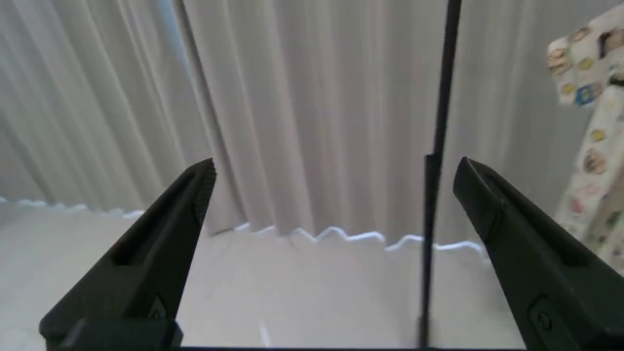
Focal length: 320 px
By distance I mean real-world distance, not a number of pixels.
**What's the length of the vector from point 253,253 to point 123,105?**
970 millimeters

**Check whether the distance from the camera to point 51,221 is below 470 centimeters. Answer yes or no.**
Yes

